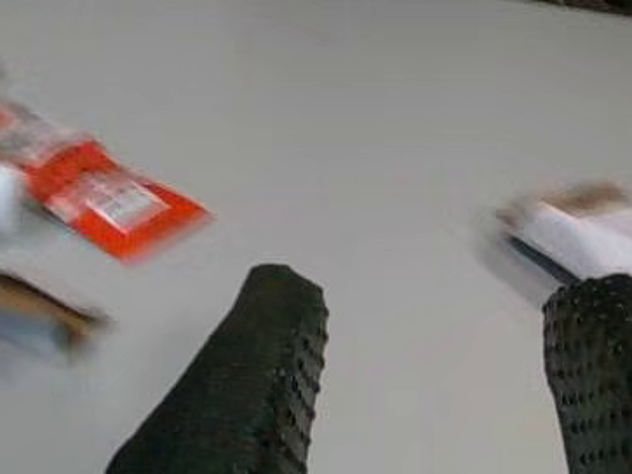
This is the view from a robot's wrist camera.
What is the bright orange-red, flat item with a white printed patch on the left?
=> A packet or wrapper
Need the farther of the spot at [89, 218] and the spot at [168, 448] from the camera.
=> the spot at [89, 218]
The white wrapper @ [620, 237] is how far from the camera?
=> 29.5 centimeters
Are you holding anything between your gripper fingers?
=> No, nothing is held.
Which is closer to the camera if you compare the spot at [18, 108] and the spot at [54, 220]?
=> the spot at [54, 220]
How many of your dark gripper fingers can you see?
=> You can see two gripper fingers.
